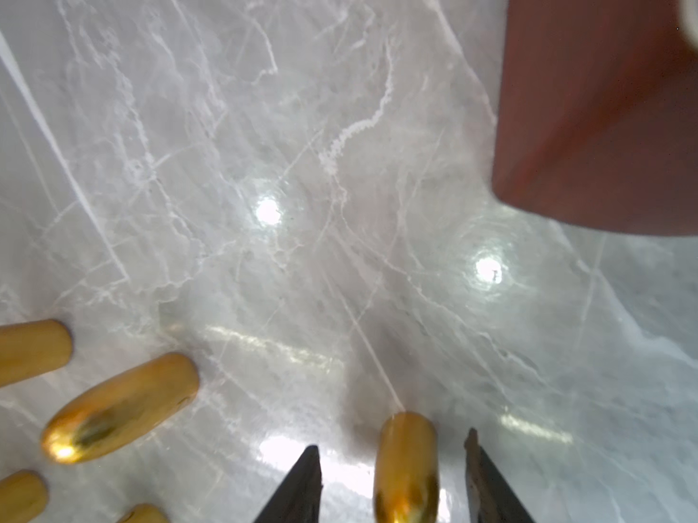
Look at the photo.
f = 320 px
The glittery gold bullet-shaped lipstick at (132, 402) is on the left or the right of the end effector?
left
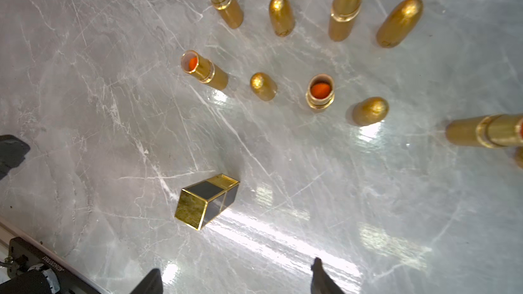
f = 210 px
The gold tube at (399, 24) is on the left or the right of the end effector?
right
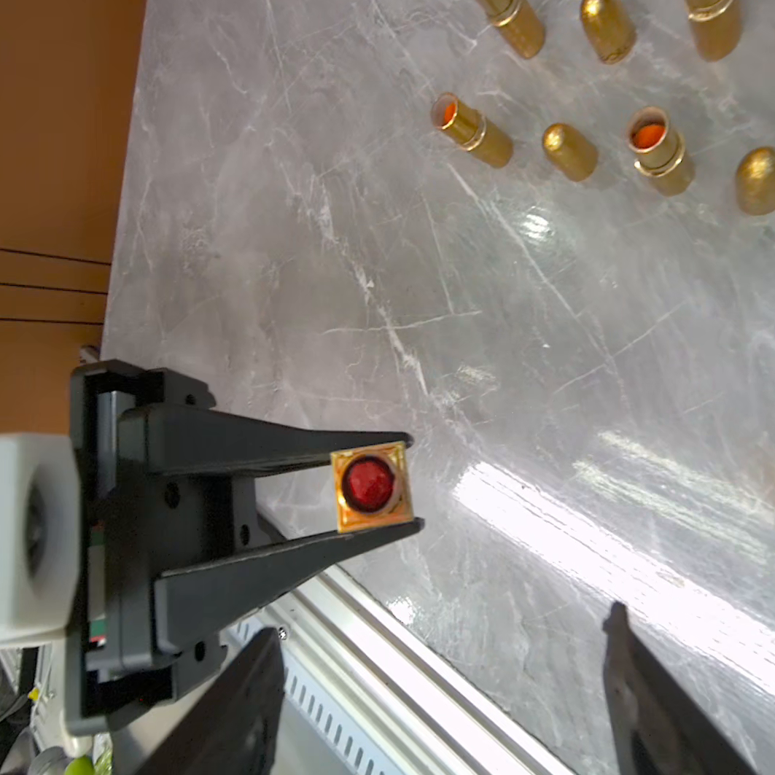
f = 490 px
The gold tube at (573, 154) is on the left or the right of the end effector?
right
